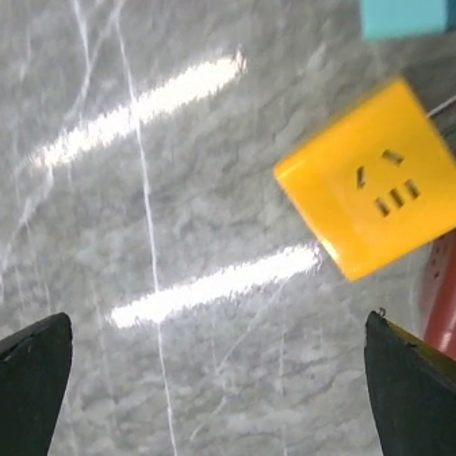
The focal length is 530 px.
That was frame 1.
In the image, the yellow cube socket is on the right.
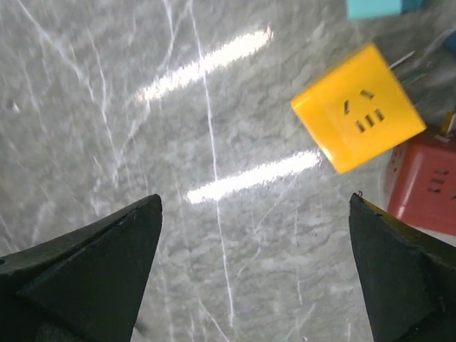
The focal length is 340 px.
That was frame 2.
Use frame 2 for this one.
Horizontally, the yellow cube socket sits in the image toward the right.
